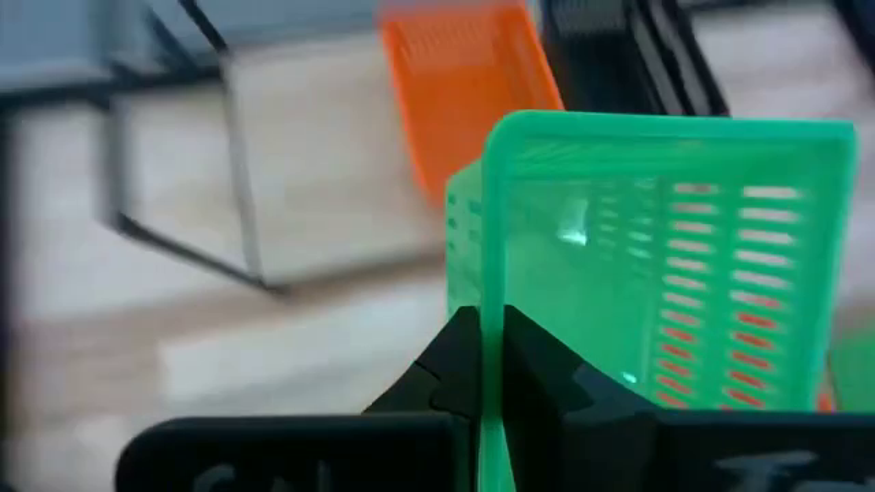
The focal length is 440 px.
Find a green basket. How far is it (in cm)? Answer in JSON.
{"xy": [645, 226], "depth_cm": 16.8}
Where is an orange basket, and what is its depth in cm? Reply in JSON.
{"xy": [472, 75], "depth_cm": 38.0}
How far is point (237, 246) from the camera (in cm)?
36.7
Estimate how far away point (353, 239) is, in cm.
33.1
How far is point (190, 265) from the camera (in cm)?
35.9
